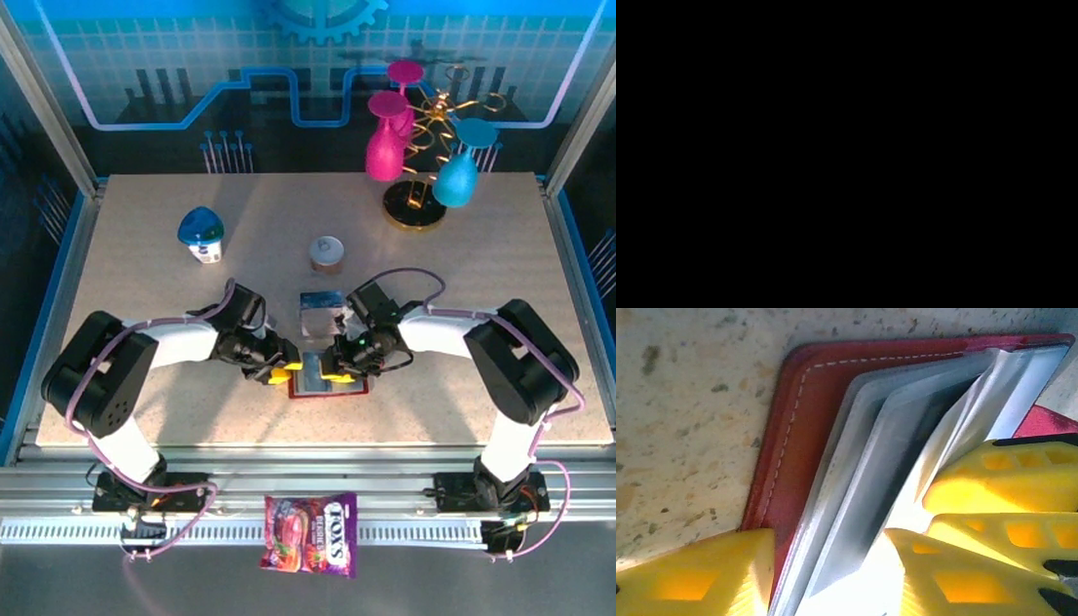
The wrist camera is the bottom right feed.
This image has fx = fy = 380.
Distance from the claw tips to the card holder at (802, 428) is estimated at 1.4 in.
